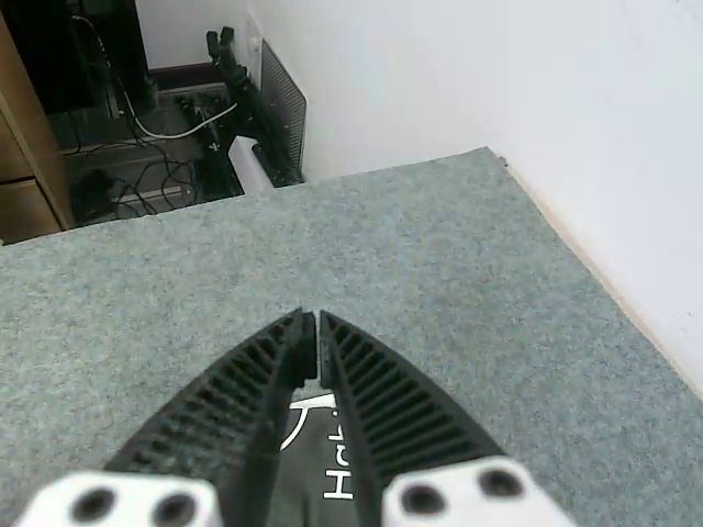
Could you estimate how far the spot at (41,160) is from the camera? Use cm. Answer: 117.8
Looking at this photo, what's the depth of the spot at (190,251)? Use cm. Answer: 44.2
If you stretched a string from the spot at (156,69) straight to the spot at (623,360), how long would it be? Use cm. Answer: 167.1
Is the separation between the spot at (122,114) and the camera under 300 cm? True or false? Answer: true
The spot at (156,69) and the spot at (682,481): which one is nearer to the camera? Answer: spot at (682,481)
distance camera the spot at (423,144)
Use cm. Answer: 68.4
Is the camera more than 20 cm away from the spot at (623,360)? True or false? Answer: true
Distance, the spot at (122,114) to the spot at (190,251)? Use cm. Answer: 137.5
